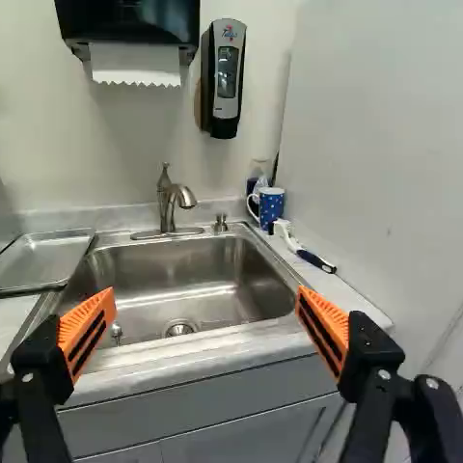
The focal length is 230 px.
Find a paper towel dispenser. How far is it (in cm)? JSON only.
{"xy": [131, 21], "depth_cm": 44.8}
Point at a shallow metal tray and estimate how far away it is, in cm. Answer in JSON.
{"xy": [39, 262], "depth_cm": 62.8}
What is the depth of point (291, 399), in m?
0.48
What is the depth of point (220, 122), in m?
0.68
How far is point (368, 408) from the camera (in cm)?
8.9
